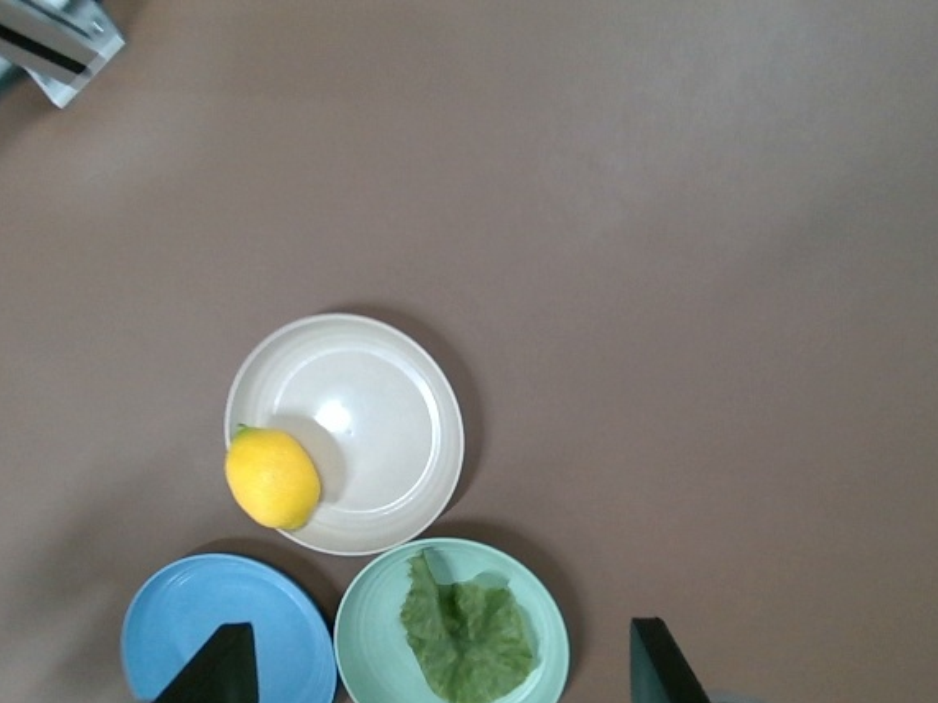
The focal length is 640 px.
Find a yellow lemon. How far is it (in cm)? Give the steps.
Position in the image: (271, 475)
Opposite edges: (272, 429), (272, 526)
Span in the image = 526 − 429 = 97 px
Real span ≈ 7.6 cm
Depth = focal length × real span ÷ span in the image = 640 × 7.6 ÷ 97 = 50.1 cm
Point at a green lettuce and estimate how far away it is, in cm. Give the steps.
Position in the image: (464, 628)
Opposite edges: (412, 648), (514, 598)
Span in the image = √((514 − 412)² + (648 − 598)²) = 114 px
Real span ≈ 9.9 cm
Depth = focal length × real span ÷ span in the image = 640 × 9.9 ÷ 114 = 55.6 cm
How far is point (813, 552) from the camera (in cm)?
50.2
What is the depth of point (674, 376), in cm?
49.4
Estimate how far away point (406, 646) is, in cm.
55.3
